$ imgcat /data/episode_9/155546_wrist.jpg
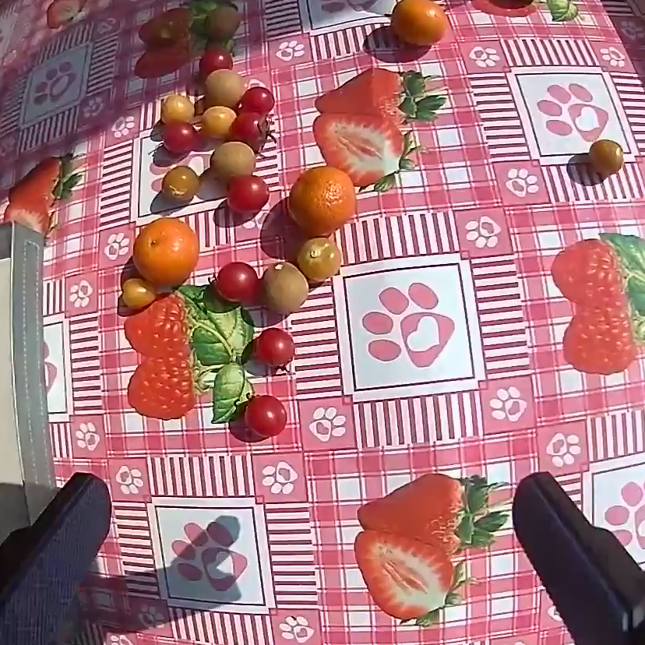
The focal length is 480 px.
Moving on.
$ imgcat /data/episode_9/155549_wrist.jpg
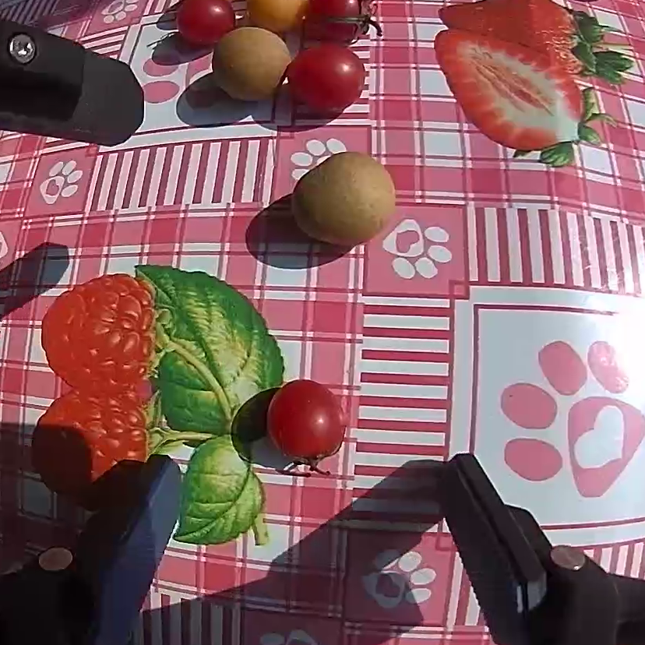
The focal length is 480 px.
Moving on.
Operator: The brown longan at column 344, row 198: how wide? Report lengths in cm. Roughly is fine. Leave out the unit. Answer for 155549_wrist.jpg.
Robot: 3
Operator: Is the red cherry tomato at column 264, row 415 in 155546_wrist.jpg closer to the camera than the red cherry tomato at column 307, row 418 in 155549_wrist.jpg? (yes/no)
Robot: No.
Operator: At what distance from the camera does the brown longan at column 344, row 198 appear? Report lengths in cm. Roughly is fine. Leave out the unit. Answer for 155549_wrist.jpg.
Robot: 12
